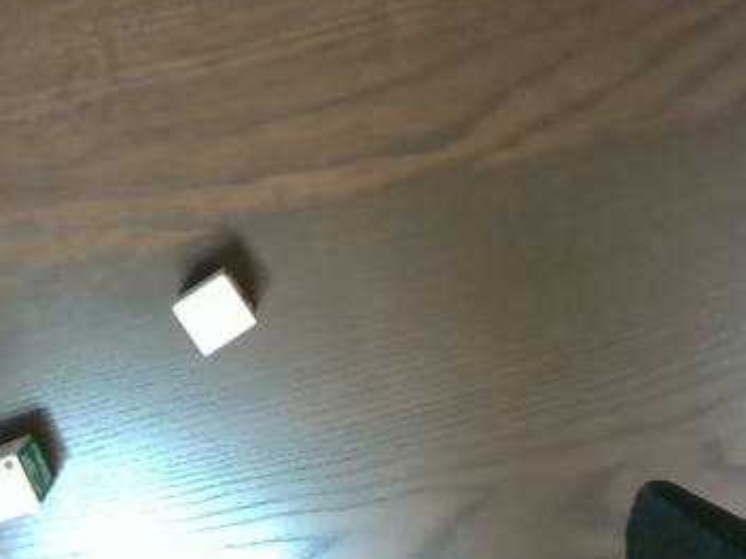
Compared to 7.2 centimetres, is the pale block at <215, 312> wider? no
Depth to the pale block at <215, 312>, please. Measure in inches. 13.1
